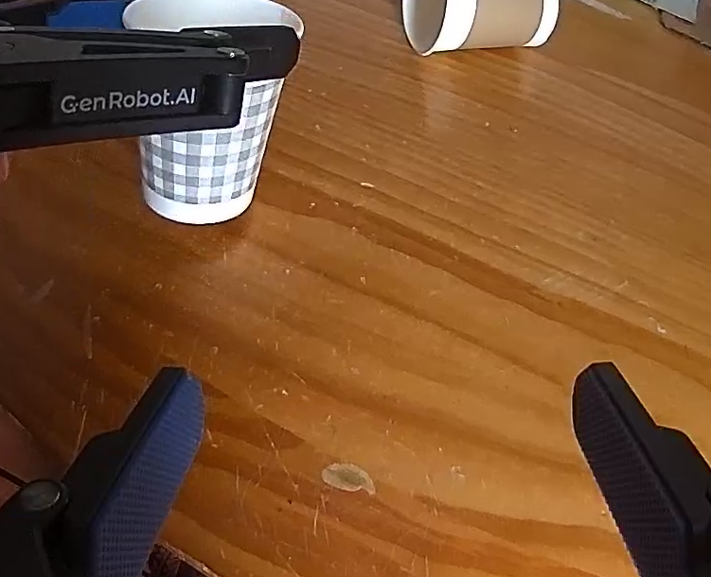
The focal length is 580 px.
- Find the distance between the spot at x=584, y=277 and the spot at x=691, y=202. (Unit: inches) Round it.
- About 4 in
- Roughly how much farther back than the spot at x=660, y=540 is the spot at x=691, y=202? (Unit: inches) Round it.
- About 8 in
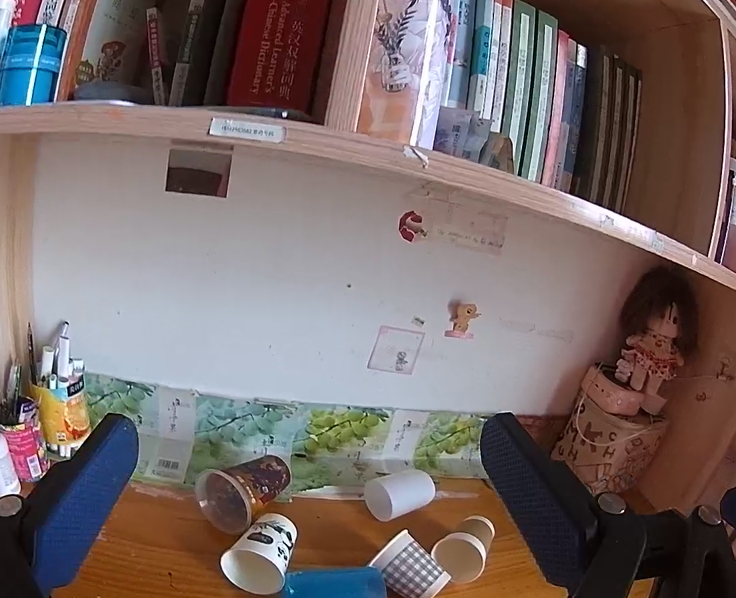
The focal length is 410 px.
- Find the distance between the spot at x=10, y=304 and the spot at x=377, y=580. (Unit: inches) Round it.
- About 22 in
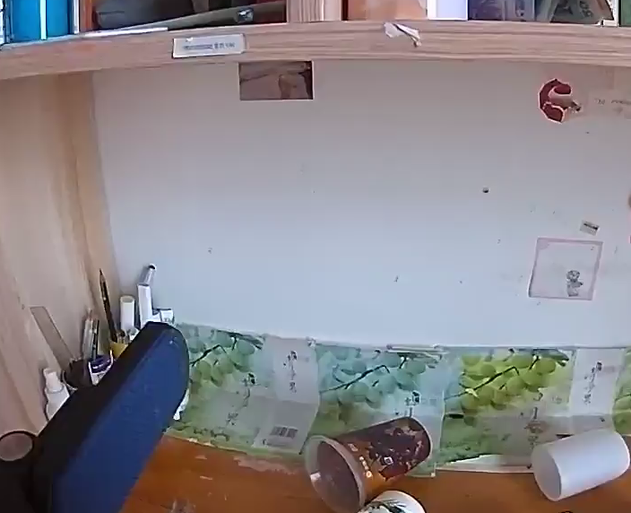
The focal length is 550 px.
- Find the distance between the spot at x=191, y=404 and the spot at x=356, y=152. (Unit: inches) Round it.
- About 16 in
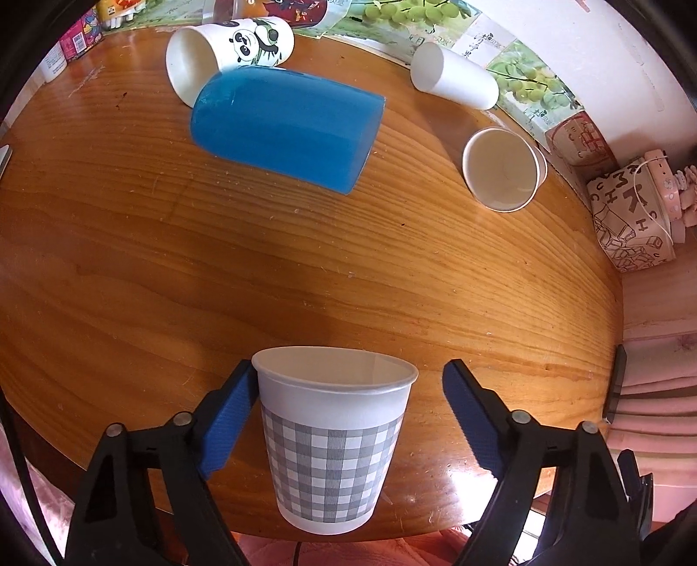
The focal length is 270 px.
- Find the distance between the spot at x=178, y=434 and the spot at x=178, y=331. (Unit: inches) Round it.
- About 3 in
